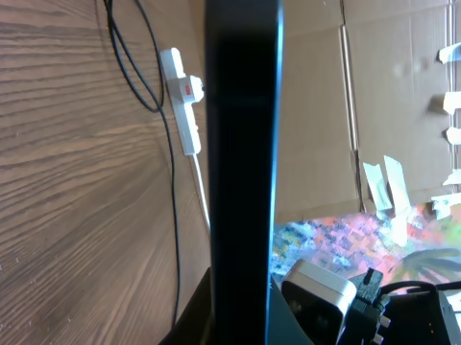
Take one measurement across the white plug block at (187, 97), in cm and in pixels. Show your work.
Real size ≈ 19.9 cm
Endpoints: (175, 48), (200, 147)
Size in the image = √((200 − 175)² + (147 − 48)²) = 102 px
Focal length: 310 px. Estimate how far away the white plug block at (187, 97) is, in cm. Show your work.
Distance = focal length × real size ÷ size in the image = 310 × 19.9 ÷ 102 = 60.5 cm
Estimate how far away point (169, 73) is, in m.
0.584
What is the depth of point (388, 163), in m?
1.008
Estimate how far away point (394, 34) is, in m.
0.901
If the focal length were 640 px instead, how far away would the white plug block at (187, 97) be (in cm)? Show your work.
Distance = focal length × real size ÷ size in the image = 640 × 19.9 ÷ 102 = 124.9 cm
